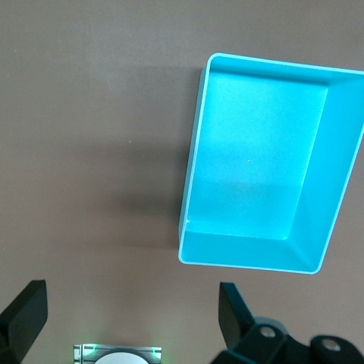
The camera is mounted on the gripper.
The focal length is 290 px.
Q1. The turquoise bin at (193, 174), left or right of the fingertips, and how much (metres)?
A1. 0.070 right

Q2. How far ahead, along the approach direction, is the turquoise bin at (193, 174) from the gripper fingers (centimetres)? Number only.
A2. 28.4

